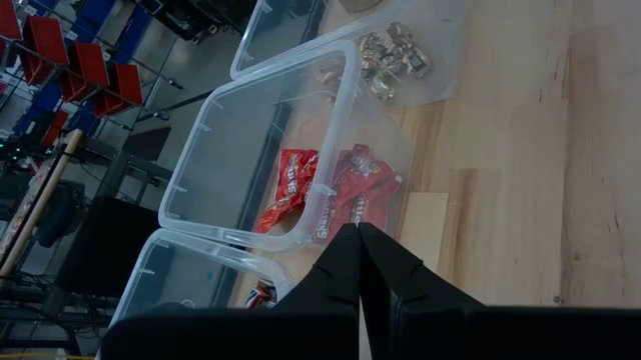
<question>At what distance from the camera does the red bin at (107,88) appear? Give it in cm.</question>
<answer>324.5 cm</answer>
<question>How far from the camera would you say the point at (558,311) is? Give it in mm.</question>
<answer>35 mm</answer>
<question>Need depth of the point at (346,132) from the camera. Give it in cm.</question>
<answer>25.6 cm</answer>
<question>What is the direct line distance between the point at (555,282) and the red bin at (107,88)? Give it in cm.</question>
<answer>395.0 cm</answer>
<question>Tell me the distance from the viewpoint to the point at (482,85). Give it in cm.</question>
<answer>34.3 cm</answer>
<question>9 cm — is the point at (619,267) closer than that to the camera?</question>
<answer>No</answer>
